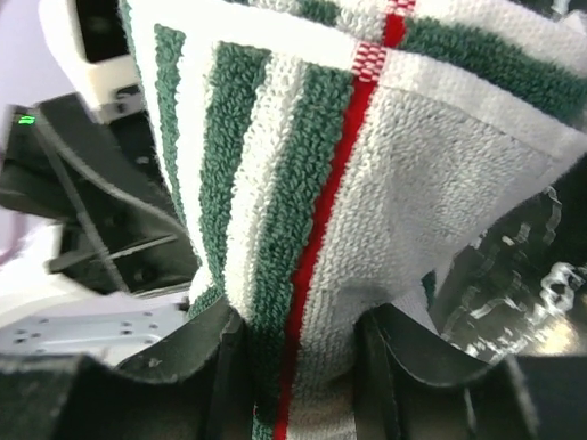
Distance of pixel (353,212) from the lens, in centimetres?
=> About 9.0 centimetres.
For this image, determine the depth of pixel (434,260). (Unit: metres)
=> About 0.105 metres.
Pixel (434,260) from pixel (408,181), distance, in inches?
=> About 1.0 inches.
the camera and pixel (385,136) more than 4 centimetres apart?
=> Yes.
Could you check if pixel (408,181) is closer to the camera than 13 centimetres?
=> Yes.
